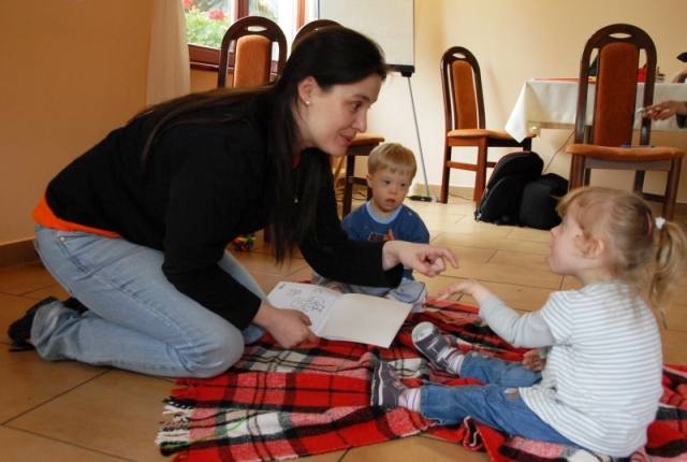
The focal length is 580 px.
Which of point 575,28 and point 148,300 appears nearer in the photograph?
point 148,300

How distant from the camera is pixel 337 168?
390 cm

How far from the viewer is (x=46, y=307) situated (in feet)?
4.12

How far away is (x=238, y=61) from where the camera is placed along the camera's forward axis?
264cm

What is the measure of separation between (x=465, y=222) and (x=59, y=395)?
8.60 feet

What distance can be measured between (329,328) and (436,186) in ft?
11.1

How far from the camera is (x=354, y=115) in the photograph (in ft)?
3.65

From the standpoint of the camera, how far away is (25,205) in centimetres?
198

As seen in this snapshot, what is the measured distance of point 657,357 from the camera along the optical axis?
910mm

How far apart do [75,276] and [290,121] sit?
1.76 feet

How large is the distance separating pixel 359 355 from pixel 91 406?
0.55 metres

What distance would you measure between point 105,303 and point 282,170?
0.45 m

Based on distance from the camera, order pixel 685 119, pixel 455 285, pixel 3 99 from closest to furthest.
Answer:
pixel 455 285 < pixel 3 99 < pixel 685 119

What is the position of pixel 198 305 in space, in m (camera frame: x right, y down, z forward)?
(-0.29, 0.15, 1.14)

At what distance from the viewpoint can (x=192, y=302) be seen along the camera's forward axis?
1145 millimetres

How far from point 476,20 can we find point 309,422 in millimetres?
3876

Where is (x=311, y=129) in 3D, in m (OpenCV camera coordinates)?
(-0.06, -0.20, 1.12)

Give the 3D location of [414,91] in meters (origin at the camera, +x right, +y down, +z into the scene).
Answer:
(0.56, -1.09, 4.54)

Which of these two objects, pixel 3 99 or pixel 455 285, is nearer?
pixel 455 285

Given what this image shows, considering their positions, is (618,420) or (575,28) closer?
(618,420)

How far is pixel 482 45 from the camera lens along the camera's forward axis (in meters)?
4.23

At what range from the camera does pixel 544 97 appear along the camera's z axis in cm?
312

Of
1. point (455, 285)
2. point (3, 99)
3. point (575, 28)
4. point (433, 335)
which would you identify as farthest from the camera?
point (575, 28)
